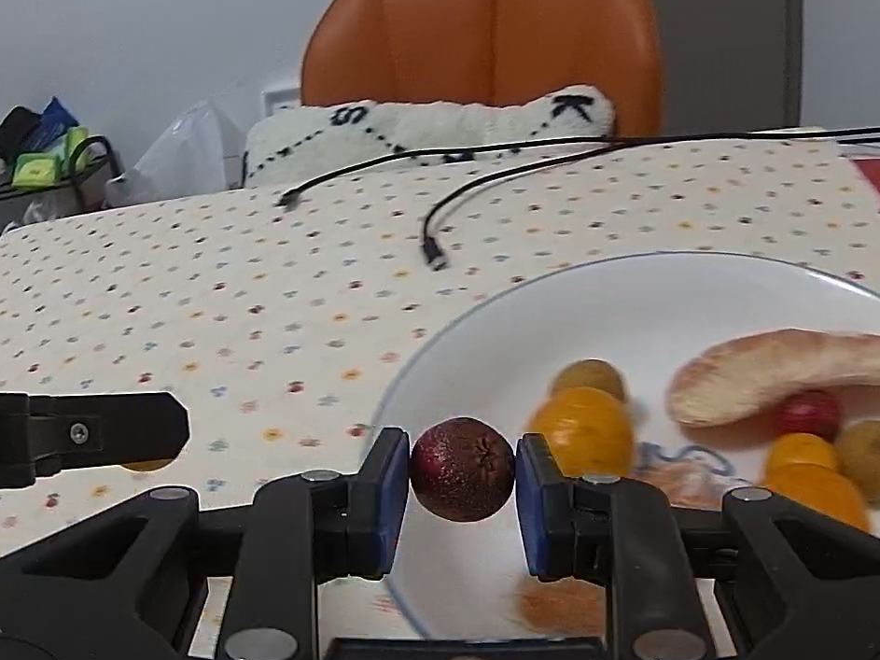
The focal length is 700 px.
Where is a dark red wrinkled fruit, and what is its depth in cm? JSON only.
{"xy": [459, 461], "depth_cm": 12.8}
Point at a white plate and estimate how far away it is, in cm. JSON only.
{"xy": [646, 314], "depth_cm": 27.8}
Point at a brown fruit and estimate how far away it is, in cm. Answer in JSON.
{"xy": [874, 453], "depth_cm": 18.8}
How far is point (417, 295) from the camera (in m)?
0.362
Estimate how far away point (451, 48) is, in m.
0.870
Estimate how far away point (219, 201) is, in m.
0.525
